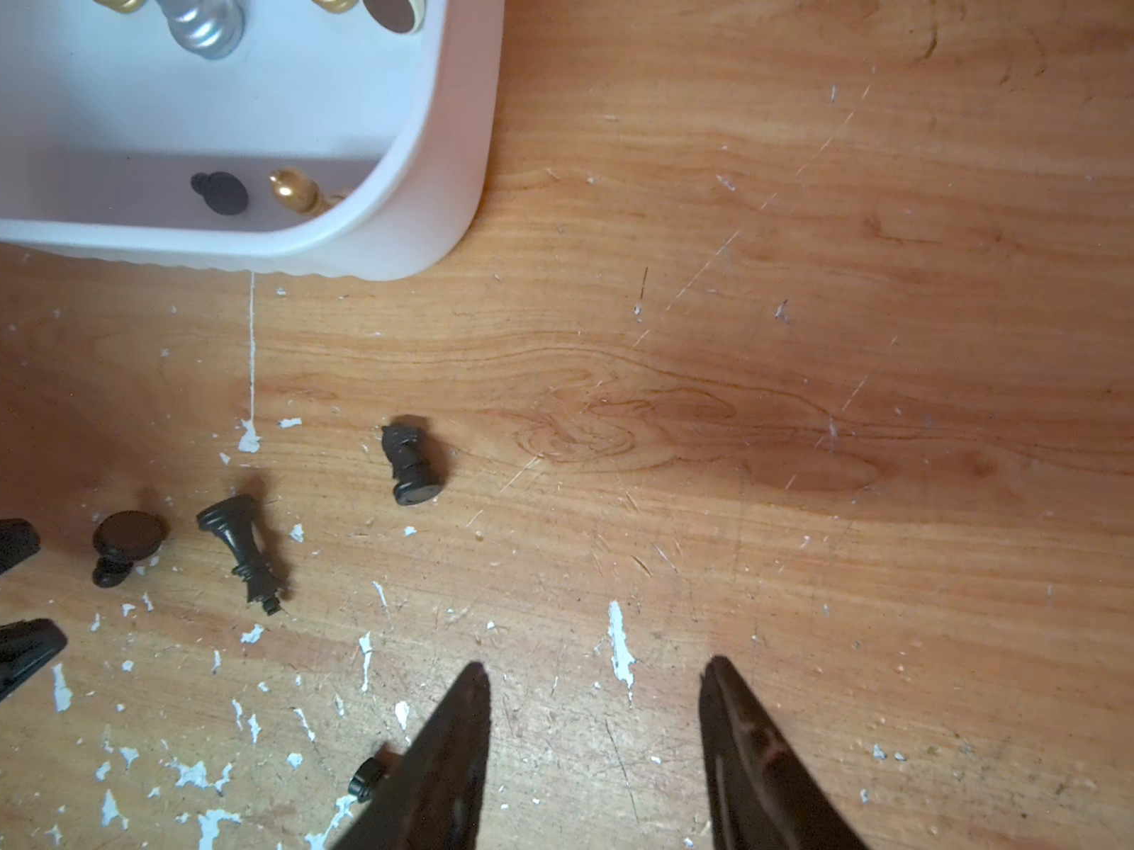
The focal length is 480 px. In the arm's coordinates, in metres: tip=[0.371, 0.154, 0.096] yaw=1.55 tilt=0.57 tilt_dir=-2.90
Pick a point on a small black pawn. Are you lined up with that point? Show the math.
Small black pawn: pixel (129, 535)
Where the gripper would land: (638, 580)
Gap right in the picture ≈ -0.210 m
Gap up in the picture ≈ 0.012 m
Picture right, in the arm's axes = (cos(yaw), sin(yaw)) = (cos(1.55), sin(1.55)) = (0.021, 1.000)
Picture up, in the arm's axes = (-sin(yaw), cos(yaw)) = (-1.000, 0.021)
Move = gap right × picture right + gap up × picture up = -0.210 × (0.021, 1.000) + 0.012 × (-1.000, 0.021) = (-0.016, -0.210) m
Goal = tip + move = (0.371, 0.154) + (-0.016, -0.210) = (0.355, -0.056) m
Distance to move = √((-0.016)² + (-0.210)²) = 0.211 m
Lined up (within 0.02 m)? 0.211 ≥ 0.02, so no
